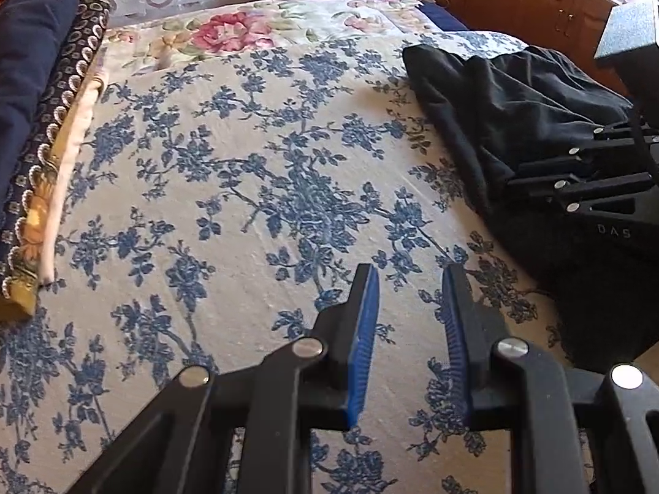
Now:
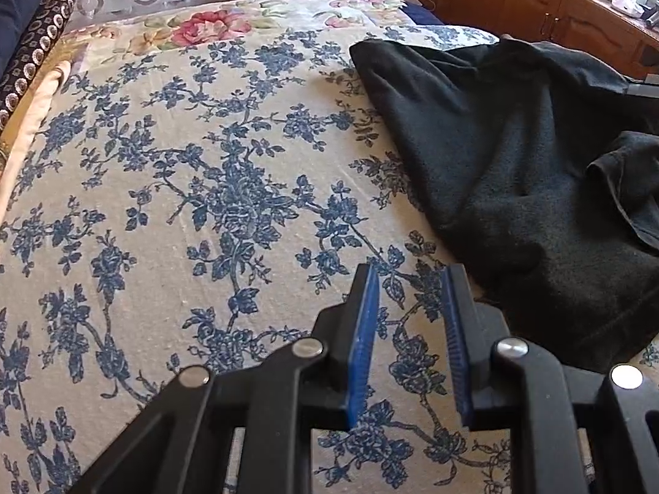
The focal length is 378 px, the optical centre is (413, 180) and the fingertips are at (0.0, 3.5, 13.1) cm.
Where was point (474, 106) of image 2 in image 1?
[519, 114]
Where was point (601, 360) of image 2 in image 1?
[626, 349]
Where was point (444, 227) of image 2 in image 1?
[499, 227]
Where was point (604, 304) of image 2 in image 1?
[638, 292]
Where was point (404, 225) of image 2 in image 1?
[464, 227]
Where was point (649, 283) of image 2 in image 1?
out of view
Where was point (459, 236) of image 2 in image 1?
[513, 236]
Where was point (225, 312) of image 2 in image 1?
[313, 312]
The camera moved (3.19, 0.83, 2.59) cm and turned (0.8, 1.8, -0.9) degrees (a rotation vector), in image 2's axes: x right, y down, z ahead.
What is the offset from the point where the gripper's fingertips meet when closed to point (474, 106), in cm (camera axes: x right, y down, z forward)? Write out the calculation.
Match in image 1: (519, 114)
Lens distortion: too large to triangulate
Estimated depth ~ 33.3 cm
Right of the camera ~ 5.5 cm
Down from the camera ~ -6.7 cm
Offset = (right, down, depth) - fingertips = (5.5, -6.7, 33.3) - (0.0, 3.5, 13.1) = (5.5, -10.2, 20.2) cm
Between the fingers? no
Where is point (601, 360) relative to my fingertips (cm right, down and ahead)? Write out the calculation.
Match in image 1: (626, 349)
Lens distortion: too large to triangulate
Estimated depth ~ 16.2 cm
Right of the camera ~ 9.7 cm
Down from the camera ~ 9.3 cm
Offset = (right, down, depth) - fingertips = (9.7, 9.3, 16.2) - (0.0, 3.5, 13.1) = (9.7, 5.8, 3.1) cm
Between the fingers? no
